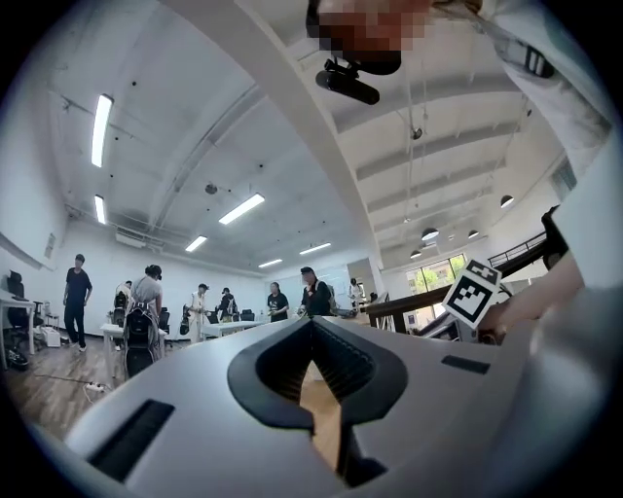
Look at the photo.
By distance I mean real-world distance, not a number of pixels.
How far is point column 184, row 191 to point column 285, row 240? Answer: 13.2 ft
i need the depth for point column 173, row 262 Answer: 13.5 ft
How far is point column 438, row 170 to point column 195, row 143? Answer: 18.8 ft
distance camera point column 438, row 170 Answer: 10.3 ft
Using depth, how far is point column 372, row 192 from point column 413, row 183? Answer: 4.2 ft
